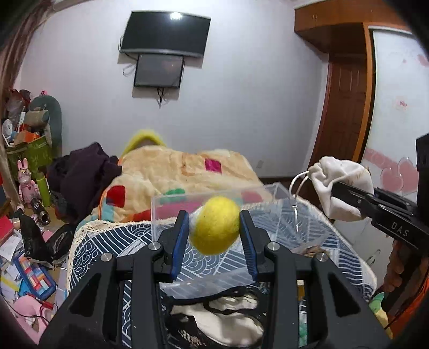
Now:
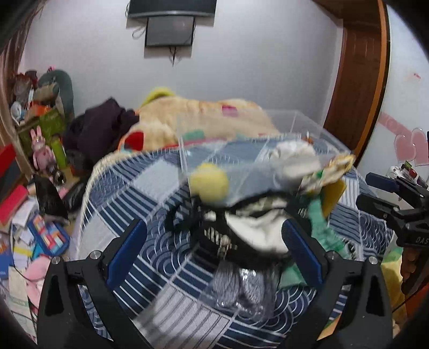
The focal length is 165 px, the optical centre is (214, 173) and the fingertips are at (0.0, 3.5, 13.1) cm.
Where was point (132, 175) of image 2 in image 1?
[111, 248]
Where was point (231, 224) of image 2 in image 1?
[200, 325]
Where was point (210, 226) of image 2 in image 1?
[182, 329]
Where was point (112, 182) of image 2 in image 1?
[92, 253]
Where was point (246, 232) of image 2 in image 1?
[214, 331]
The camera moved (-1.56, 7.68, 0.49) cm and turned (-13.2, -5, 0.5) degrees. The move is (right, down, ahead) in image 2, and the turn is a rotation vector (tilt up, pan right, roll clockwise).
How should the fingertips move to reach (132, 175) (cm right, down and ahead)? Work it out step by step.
Same point in image 1: (111, 248)
Lens distortion: too large to triangulate
Depth ≈ 25.6 cm
Right of the camera ≈ -14.0 cm
Down from the camera ≈ 0.2 cm
From the fingertips = (right, down, depth) - fingertips = (-14.0, 0.2, 25.6) - (0.0, 3.5, 13.1) = (-14.0, -3.3, 12.5) cm
Is that point where the fingertips would close? no
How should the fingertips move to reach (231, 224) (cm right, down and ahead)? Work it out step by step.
Same point in image 1: (200, 325)
Lens distortion: too large to triangulate
Depth ≈ 14.0 cm
Right of the camera = (x - centre x) × depth / focal length = (231 - 214) × 14.0 / 165 = 1.4 cm
Down from the camera = (y - centre y) × depth / focal length = (224 - 173) × 14.0 / 165 = 4.3 cm
From the fingertips = (right, down, depth) - fingertips = (1.4, 4.3, 14.0) - (0.0, 3.5, 13.1) = (1.4, 0.8, 0.9) cm
Is that point where the fingertips would close? maybe
